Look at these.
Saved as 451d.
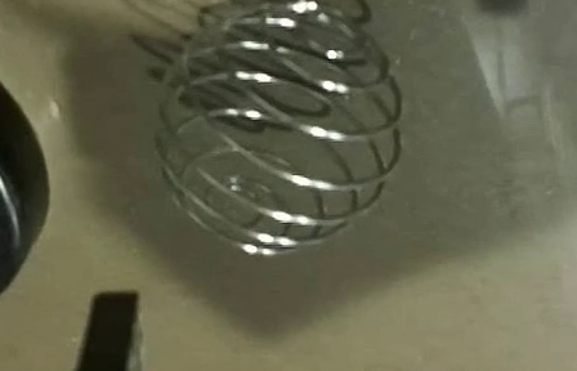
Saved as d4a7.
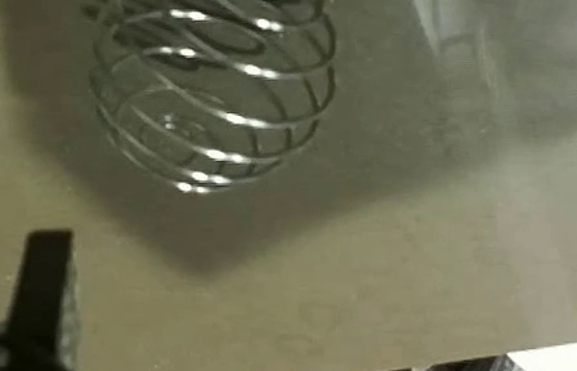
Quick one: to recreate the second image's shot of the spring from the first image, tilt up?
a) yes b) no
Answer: b
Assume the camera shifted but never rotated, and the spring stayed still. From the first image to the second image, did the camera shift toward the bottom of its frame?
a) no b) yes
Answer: b
